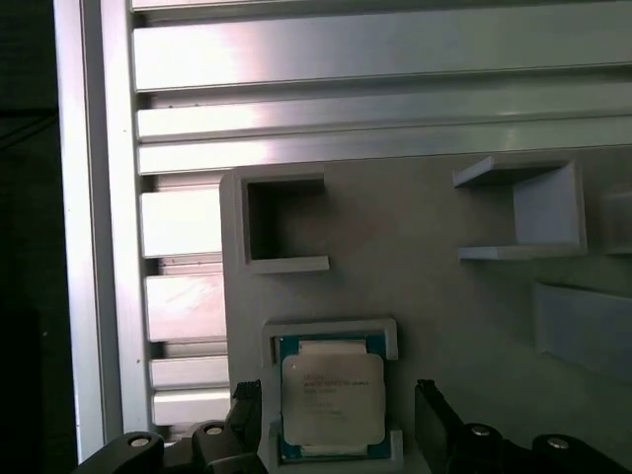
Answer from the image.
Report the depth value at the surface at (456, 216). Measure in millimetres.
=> The depth is 180 millimetres.
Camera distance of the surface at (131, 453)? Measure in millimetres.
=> Roughly 93 millimetres from the viewpoint.
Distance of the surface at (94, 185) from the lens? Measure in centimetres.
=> About 18.7 centimetres.
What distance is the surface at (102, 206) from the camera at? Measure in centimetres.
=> The depth is 18.7 centimetres.
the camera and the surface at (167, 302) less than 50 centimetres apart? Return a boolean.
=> True
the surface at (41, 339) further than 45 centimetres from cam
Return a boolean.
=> True
